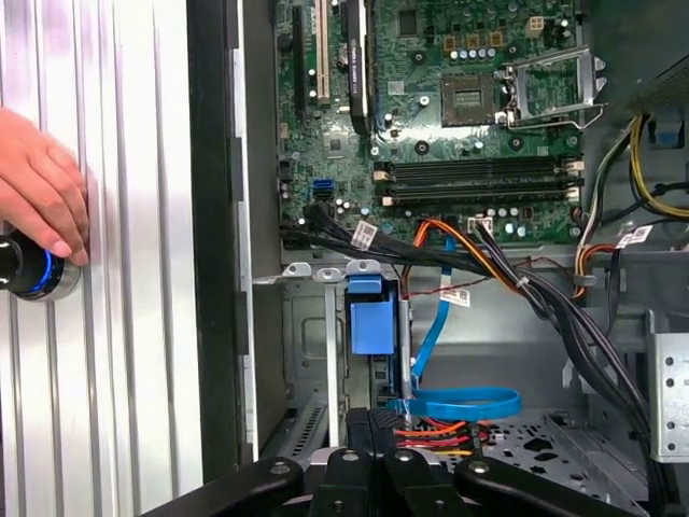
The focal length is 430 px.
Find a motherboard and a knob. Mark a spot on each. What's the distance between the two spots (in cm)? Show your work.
Motherboard: pixel (401, 131), depth ≈ 35.3 cm
Knob: pixel (32, 274), depth ≈ 36.5 cm
Gap across the image ≈ 33.7 cm
Depth gap = 36.5 - 35.3 = 1.2 cm
Distance = √(gap across the image² + depth gap²) = √(33.7² + 1.2²) = 33.7 cm
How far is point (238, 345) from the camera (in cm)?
21.2
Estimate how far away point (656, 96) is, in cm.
28.5
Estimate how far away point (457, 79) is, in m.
0.347
